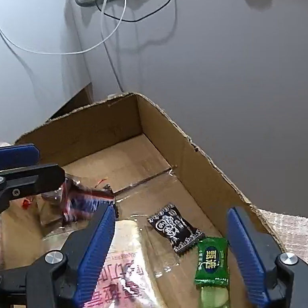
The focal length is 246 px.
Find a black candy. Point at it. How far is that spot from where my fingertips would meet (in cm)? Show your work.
Where the fingertips would meet: pixel (171, 215), depth ≈ 12.9 cm
Black candy: pixel (175, 227), depth ≈ 20.4 cm
Ahead = object depth - fingertip depth = 20.4 - 12.9 = 7.5 cm
Right of the fingertips ≈ 0.5 cm
Down from the fingertips ≈ 3.2 cm
Straight-line distance = √(ahead² + right² + down²) = √(7.5² + 0.5² + 3.2²) = 8.2 cm
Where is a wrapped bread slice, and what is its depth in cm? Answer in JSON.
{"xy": [124, 290], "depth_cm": 13.9}
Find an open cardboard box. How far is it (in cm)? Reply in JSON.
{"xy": [191, 159], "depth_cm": 21.3}
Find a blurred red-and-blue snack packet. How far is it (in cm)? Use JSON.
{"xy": [80, 201], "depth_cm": 19.5}
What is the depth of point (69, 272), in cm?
7.1
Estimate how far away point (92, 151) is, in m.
0.295
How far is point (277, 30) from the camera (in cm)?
42.7
